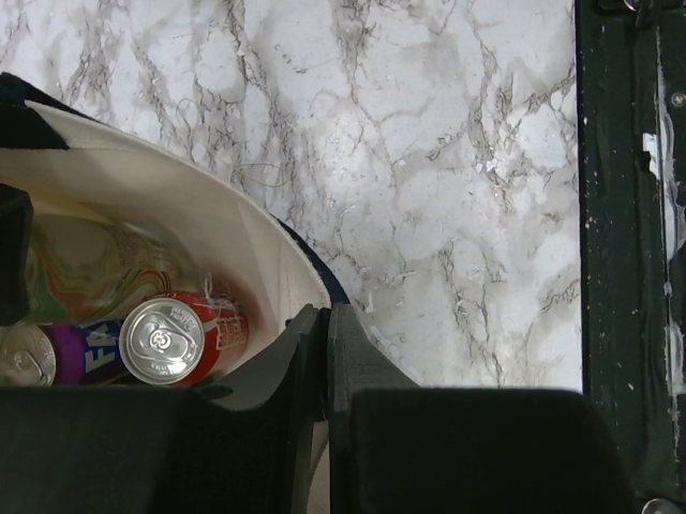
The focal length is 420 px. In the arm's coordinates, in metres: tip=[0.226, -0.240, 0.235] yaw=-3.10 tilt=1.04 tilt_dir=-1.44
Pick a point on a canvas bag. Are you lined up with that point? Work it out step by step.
Canvas bag: pixel (79, 166)
Going straight down, the gripper lands at: (373, 322)
Gap right in the image ≈ -0.121 m
Gap up in the image ≈ 0.070 m
Image right, in the arm's axes = (cos(yaw), sin(yaw)) = (cos(-3.10), sin(-3.10)) = (-0.999, -0.042)
Image up, in the arm's axes = (-sin(yaw), cos(yaw)) = (0.042, -0.999)
Move = gap right × image right + gap up × image up = -0.121 × (-0.999, -0.042) + 0.070 × (0.042, -0.999) = (0.124, -0.065) m
Goal = tip + move = (0.226, -0.240) + (0.124, -0.065) = (0.350, -0.305) m
Distance to move = √(0.124² + (-0.065)²) = 0.140 m
Lined up (within 0.02 m)? 0.140 ≥ 0.02, so no
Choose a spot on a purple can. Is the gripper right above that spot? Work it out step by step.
Purple can: pixel (50, 353)
Going straight down, the gripper lands at: (373, 322)
Gap right in the image ≈ -0.200 m
Gap up in the image ≈ -0.020 m
Image right, in the arm's axes = (cos(yaw), sin(yaw)) = (cos(-3.10), sin(-3.10)) = (-0.999, -0.042)
Image up, in the arm's axes = (-sin(yaw), cos(yaw)) = (0.042, -0.999)
Move = gap right × image right + gap up × image up = -0.200 × (-0.999, -0.042) + (-0.020) × (0.042, -0.999) = (0.199, 0.028) m
Goal = tip + move = (0.226, -0.240) + (0.199, 0.028) = (0.425, -0.212) m
Distance to move = √(0.199² + 0.028²) = 0.201 m
Lined up (within 0.02 m)? 0.201 ≥ 0.02, so no
